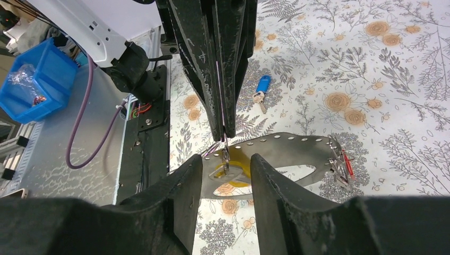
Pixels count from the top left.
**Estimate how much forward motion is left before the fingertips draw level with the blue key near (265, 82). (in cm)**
About 29.5 cm along the axis.

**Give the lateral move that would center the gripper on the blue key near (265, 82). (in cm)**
7.8 cm to the right or so.

